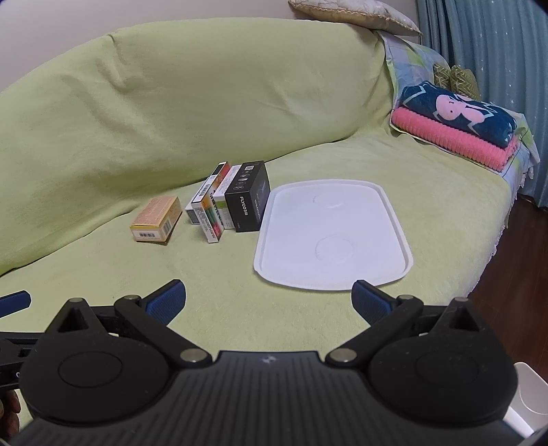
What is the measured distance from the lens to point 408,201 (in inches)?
18.04

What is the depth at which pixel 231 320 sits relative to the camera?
300mm

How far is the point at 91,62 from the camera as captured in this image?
16.21 inches

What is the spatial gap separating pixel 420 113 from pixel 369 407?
3.445 ft

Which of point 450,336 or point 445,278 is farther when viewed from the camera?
point 445,278

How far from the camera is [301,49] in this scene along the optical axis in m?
0.635

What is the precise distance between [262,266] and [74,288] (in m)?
0.350

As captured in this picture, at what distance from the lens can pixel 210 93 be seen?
0.564 metres

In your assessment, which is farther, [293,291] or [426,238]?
[426,238]

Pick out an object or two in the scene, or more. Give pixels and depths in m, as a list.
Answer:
- black box (248,199): 0.402 m
- white tray (394,220): 0.395 m
- orange box (156,220): 0.462 m

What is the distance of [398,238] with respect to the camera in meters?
0.365

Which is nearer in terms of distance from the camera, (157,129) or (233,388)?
(233,388)

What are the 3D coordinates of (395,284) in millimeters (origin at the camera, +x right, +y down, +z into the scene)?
(172, 88, 306)

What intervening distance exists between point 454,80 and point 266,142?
1072 millimetres

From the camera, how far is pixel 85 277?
381 millimetres

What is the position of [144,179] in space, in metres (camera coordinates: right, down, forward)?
(-0.310, -0.100, 0.584)

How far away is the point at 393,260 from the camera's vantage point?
332mm

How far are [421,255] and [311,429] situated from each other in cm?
38.4
